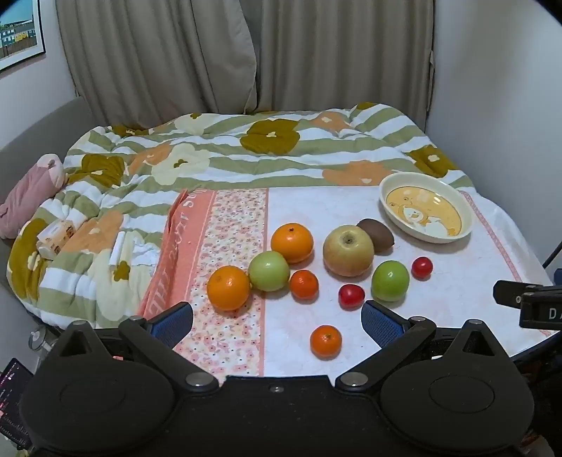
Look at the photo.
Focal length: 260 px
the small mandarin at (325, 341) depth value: 27 centimeters.
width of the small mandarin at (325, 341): 4 centimeters.
